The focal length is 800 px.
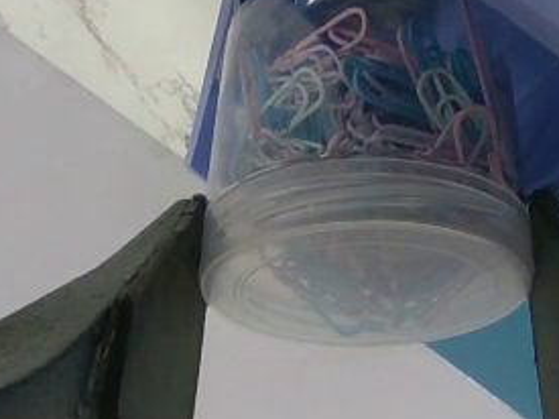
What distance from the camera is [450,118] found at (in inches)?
5.23

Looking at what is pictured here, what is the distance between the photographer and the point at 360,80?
13.6 cm

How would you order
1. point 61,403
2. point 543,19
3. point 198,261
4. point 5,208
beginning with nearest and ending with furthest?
point 61,403
point 543,19
point 198,261
point 5,208

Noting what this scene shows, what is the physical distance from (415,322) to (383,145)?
3.7 centimetres

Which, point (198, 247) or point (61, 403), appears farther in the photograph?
point (198, 247)

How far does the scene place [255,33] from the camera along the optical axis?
15.3cm

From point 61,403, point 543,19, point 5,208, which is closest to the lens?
point 61,403

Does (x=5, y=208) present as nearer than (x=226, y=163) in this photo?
No

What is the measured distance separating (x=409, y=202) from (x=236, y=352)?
1.193 feet

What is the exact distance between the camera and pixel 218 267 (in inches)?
5.13

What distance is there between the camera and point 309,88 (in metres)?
0.14

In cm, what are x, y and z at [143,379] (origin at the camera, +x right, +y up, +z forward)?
(-1.5, -1.9, 9.8)

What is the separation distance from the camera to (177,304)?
0.12m

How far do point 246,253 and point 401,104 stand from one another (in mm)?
35

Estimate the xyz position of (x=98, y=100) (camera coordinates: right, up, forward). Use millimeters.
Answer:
(-109, 67, 500)

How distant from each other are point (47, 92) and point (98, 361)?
1.436 ft

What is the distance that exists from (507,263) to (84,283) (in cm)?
6.7

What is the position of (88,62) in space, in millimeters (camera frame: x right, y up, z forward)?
(-107, 84, 460)

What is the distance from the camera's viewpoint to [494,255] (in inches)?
5.04

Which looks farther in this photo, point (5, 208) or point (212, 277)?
point (5, 208)

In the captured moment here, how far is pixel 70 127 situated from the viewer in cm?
49.3

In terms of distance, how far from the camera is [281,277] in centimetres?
13.5

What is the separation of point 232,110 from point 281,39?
0.02 metres
